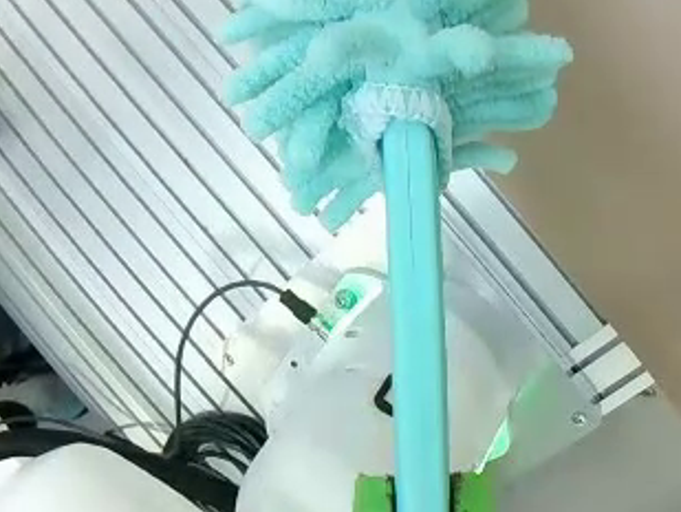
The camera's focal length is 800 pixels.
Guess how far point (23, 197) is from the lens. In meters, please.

0.715 meters

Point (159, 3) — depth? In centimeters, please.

60.4 centimeters

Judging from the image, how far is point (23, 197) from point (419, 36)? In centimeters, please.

65.7 centimeters

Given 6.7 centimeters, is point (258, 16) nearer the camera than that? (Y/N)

N

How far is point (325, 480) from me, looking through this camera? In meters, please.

0.385 meters

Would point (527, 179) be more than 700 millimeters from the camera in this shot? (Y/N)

N

